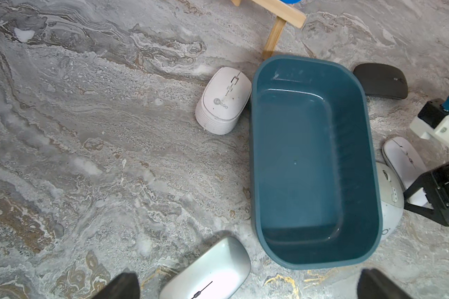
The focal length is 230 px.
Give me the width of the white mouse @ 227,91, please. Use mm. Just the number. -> 55
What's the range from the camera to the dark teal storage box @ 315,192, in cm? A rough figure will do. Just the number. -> 34
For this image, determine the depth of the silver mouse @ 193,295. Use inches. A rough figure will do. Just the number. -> 10
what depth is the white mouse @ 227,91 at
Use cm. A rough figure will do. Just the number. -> 31
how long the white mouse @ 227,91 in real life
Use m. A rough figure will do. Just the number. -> 0.09
